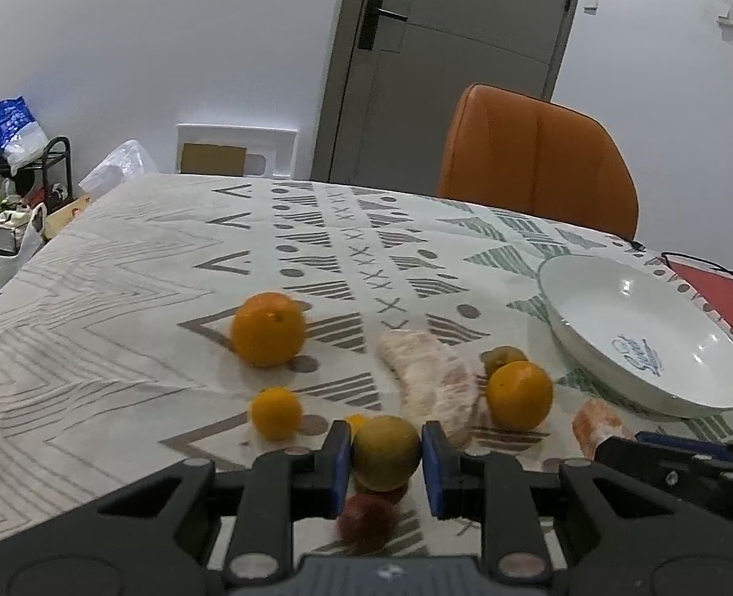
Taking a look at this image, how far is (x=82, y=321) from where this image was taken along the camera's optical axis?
0.252m

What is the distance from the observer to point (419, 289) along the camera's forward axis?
343 mm

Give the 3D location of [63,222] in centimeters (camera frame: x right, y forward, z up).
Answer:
(-111.9, 140.2, 29.1)

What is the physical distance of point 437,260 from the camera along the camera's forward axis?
1.353ft

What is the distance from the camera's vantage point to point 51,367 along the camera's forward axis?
0.705 ft

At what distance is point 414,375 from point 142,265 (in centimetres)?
22.2

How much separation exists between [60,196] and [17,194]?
7.79 inches

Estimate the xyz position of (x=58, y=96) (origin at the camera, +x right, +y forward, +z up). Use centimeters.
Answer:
(-122.6, 138.4, 81.1)

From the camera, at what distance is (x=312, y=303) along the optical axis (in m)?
0.309

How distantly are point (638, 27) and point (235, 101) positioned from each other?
1463mm

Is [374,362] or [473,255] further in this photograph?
[473,255]

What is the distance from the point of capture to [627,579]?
47 millimetres

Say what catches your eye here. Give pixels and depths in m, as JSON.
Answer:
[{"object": "round green-brown fruit", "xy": [385, 454], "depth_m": 0.128}, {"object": "orange chair", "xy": [538, 170], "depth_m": 0.864}, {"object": "red fruit", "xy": [364, 518], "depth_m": 0.164}, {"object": "plate", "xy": [577, 337], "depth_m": 0.276}]

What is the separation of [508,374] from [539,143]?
754 mm

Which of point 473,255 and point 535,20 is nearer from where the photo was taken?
point 473,255

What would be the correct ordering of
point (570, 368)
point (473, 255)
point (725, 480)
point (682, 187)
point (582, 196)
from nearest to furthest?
point (725, 480) < point (570, 368) < point (473, 255) < point (582, 196) < point (682, 187)

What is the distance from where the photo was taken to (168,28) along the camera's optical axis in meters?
1.356

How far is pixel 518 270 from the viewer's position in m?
0.425
